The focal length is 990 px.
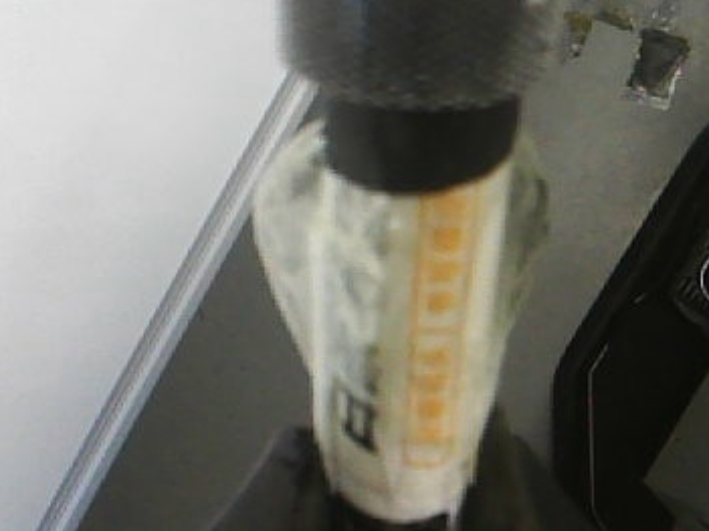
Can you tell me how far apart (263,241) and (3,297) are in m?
0.255

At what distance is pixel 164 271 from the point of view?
0.378 metres

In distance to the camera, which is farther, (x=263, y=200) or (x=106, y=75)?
(x=106, y=75)

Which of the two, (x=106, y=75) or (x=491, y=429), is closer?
(x=491, y=429)

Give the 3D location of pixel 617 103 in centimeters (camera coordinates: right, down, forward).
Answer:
(27.3, -16.8, 102.1)

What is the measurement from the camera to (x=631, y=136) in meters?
1.020

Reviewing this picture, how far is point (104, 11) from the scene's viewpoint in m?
0.313

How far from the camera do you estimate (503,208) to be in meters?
0.081

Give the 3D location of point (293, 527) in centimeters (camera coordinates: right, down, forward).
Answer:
(-0.6, 2.5, 9.5)

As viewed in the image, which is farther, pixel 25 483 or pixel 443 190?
pixel 25 483

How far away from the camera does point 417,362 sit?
3.42 inches

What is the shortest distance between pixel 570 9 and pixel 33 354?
0.809m

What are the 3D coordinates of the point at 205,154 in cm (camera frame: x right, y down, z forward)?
(-5.5, -4.1, 36.8)

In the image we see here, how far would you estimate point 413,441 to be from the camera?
0.306 feet

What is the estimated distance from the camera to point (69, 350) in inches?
14.23

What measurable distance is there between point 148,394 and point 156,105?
11.8cm

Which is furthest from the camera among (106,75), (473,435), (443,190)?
(106,75)

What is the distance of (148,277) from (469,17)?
0.319m

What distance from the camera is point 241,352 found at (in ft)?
3.505

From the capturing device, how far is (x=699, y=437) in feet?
2.574

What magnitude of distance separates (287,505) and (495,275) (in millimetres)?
33

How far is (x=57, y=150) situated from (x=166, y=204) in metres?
0.052

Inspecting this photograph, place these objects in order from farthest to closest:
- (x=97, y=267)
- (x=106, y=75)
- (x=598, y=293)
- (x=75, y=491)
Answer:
(x=598, y=293), (x=75, y=491), (x=97, y=267), (x=106, y=75)
